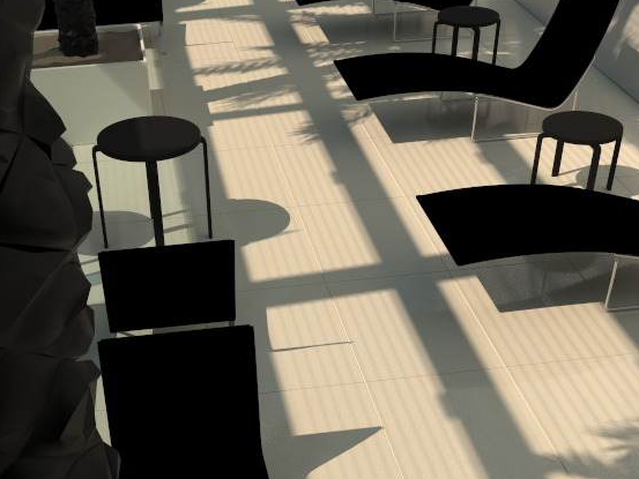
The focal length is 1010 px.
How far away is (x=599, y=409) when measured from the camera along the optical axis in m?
5.50

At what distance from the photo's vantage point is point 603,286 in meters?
6.65

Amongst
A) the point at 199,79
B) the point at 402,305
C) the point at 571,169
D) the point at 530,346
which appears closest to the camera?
the point at 530,346

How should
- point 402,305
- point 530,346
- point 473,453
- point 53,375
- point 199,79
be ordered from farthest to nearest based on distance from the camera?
point 199,79 > point 402,305 > point 530,346 > point 473,453 > point 53,375

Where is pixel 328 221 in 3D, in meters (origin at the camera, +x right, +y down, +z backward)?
(0.06, -0.12, -7.47)

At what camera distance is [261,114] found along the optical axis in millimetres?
9268

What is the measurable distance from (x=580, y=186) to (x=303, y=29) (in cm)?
441

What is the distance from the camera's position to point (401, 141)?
8.74 m

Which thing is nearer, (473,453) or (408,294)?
(473,453)

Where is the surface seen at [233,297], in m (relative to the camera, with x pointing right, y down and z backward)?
(-0.47, 0.31, -5.59)

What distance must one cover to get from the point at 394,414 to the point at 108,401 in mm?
1661

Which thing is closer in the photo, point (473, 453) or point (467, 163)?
point (473, 453)

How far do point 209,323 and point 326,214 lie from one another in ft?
5.43

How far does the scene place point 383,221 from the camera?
7465 millimetres

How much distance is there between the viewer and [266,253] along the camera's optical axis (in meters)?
7.04

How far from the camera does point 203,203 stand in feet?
25.3

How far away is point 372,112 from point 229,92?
4.56ft

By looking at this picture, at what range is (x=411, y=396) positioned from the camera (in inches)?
220

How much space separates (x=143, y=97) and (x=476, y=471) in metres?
4.84

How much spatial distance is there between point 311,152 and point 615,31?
10.9ft

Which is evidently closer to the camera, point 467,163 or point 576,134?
point 576,134

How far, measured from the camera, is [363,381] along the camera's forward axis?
571 cm

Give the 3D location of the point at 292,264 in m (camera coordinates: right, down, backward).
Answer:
(-0.18, 0.17, -6.90)
